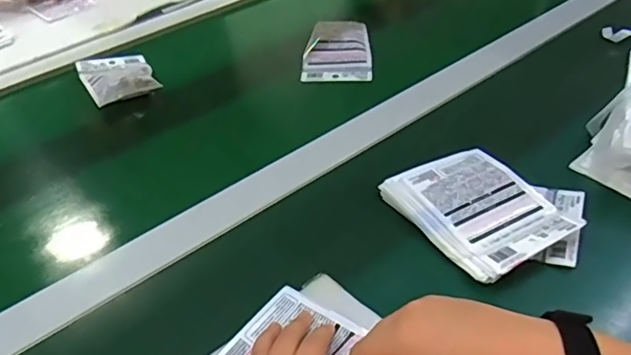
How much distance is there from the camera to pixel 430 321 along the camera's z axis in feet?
1.153

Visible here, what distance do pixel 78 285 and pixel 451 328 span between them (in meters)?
0.340

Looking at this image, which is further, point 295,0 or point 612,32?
point 295,0

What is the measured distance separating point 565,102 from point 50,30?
0.778 meters

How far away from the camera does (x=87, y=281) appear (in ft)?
1.651

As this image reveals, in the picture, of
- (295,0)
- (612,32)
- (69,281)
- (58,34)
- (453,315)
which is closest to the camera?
(453,315)

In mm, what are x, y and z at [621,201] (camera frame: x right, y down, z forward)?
(303, 24, 553)

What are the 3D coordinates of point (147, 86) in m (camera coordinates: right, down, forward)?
(-0.231, -0.125, 0.743)

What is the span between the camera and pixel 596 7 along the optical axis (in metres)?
0.857

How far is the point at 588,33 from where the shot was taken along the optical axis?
788 millimetres

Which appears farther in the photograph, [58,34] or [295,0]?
[295,0]

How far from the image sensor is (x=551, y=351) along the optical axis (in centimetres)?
33.3

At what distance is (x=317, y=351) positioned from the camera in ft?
1.304

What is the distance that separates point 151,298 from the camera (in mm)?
472

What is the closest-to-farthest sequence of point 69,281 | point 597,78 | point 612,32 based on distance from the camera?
1. point 69,281
2. point 597,78
3. point 612,32

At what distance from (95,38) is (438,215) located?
62.4 cm

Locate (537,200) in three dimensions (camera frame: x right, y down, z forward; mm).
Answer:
(208, 22, 522)

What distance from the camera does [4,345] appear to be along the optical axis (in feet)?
1.496

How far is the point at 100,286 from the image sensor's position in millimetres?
502

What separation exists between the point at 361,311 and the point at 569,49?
0.514 meters

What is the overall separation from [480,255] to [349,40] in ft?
1.377

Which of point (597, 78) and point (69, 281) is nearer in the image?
point (69, 281)

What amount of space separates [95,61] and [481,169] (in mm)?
569
